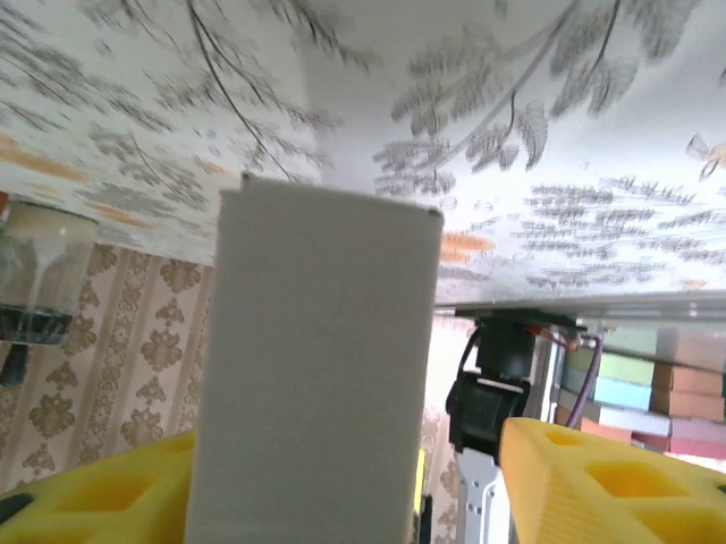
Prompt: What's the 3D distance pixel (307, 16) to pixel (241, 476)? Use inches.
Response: I'd say 2.6 inches.

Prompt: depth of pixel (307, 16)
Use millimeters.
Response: Maybe 67 millimeters.

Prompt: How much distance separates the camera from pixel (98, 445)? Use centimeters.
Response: 72.1 centimeters, roughly.

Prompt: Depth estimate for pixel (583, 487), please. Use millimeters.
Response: Roughly 63 millimeters.

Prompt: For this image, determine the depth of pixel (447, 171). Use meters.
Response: It's roughly 0.118 meters from the lens.

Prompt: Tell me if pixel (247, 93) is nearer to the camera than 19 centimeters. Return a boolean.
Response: True

